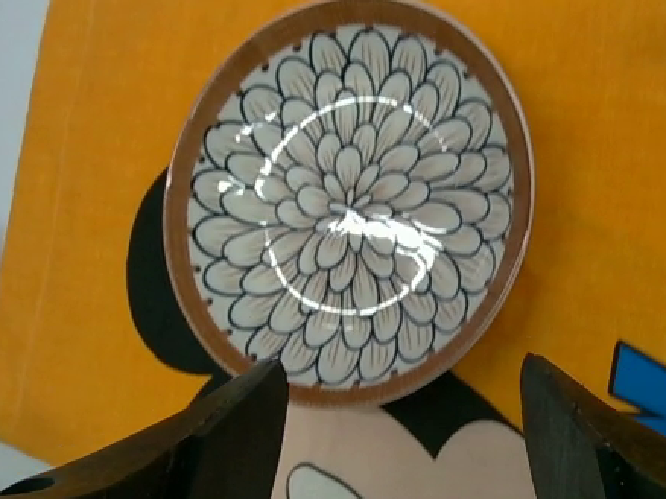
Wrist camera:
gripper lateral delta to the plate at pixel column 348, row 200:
3.4 centimeters to the left
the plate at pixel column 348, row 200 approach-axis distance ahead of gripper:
16.3 centimeters
